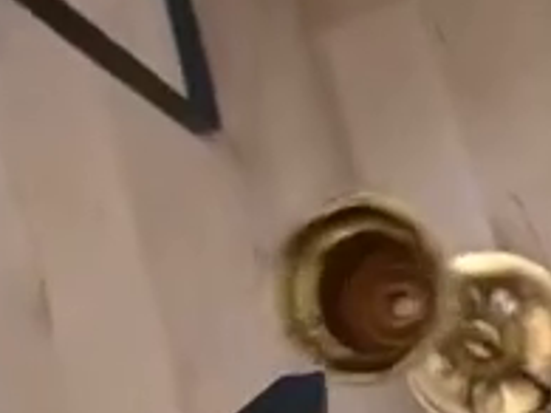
i need the depth for the point at [269, 86]
a: 93 mm b: 385 mm c: 189 mm
b
how far away is the point at [261, 272] from the camera in this shot
a: 230 mm b: 372 mm c: 601 mm d: 970 mm
b
Tell me the distance from the viewpoint to the point at [323, 63].
a: 42 mm b: 379 mm c: 87 mm d: 181 mm
b
At what distance from the camera does the point at [425, 80] appear?
a: 363 mm b: 649 mm c: 1161 mm
a
Depth reading at the point at [326, 12]?
a: 195 mm b: 383 mm
b
Tell me the distance between the point at [261, 272] and the point at [269, 86].
a: 152 mm b: 78 mm
b
The point at [55, 202] to the point at [151, 301], how far?
a: 35 mm b: 64 mm
b
Work out how far the point at [151, 301] is from the camera's viewpoint.
a: 548 mm b: 385 mm
b
